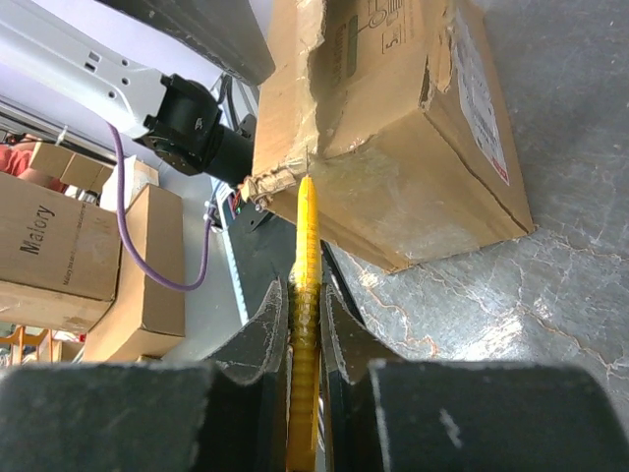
Query: closest to cam between the surface at (125, 80) and the surface at (552, 90)?
Result: the surface at (552, 90)
Query: Is the surface at (172, 251) less than 30cm out from the lens?
Result: no
Query: how about the surface at (472, 139), is it farther than 10cm from the camera
Result: yes
